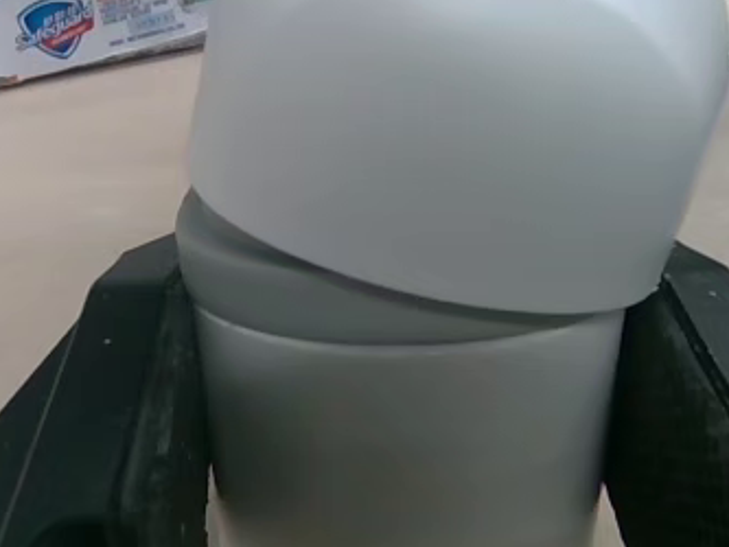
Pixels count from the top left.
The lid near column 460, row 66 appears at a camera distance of 6.1 centimeters.
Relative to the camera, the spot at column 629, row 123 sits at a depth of 6.3 centimeters.
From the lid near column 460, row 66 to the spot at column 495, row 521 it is 4.0 centimeters.
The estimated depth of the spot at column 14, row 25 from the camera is 32.1 centimeters.
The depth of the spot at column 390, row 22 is 6.1 centimeters.
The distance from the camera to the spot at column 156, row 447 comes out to 6.3 centimeters.
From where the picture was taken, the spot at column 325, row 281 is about 6.7 centimeters away.
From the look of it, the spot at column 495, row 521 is 7.6 centimeters from the camera.
